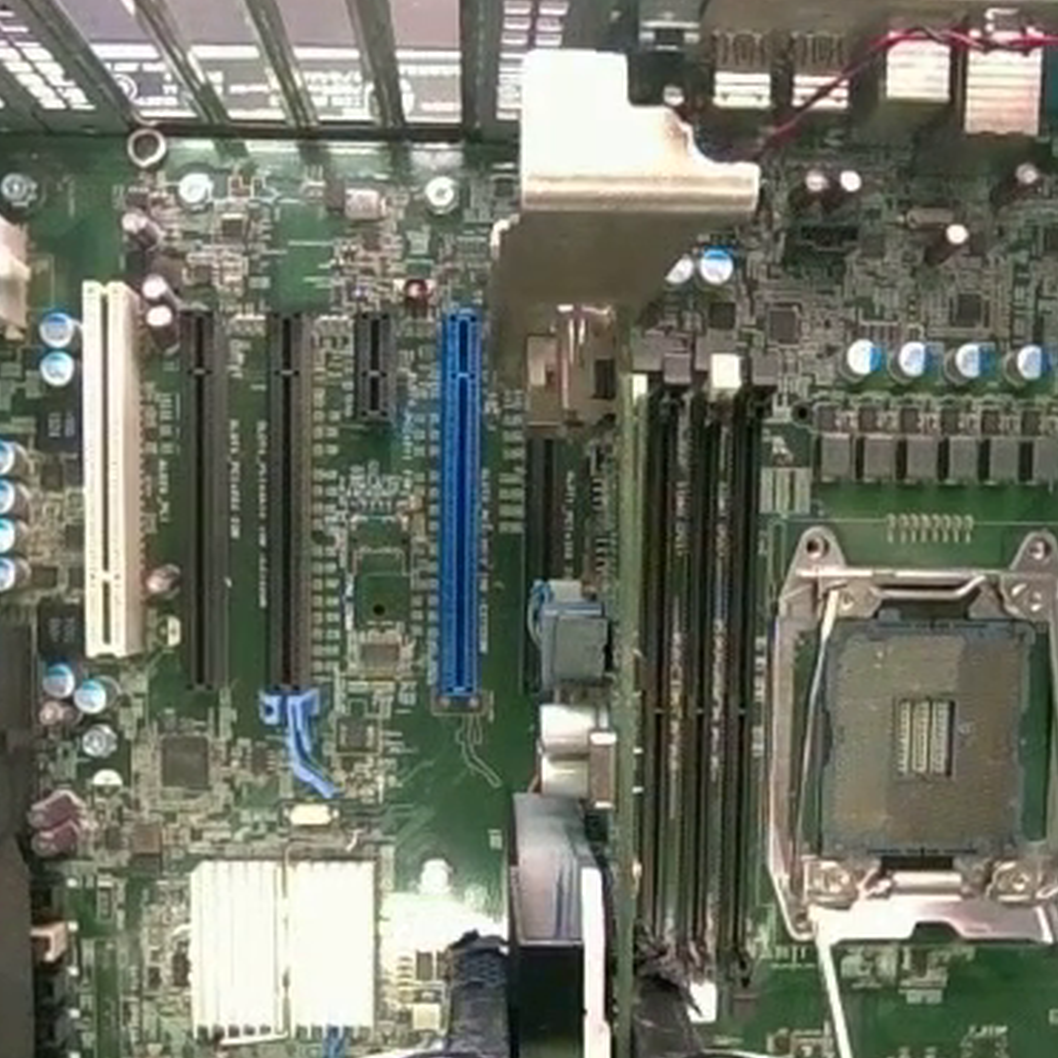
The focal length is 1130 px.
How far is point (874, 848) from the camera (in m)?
0.279
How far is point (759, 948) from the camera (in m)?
0.282
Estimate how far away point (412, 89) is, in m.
0.243
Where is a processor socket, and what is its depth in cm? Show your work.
Pixel: (916, 737)
Endpoints: (922, 568), (922, 894)
Span in the image = 894 − 568 = 326 px
Real span ≈ 8.0 cm
Distance from the camera = focal length × real span / span in the image = 1130 × 8.0 / 326 = 27.7 cm
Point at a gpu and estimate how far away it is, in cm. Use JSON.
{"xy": [560, 939], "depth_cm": 12.8}
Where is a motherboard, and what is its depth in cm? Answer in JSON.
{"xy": [335, 591], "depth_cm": 27.3}
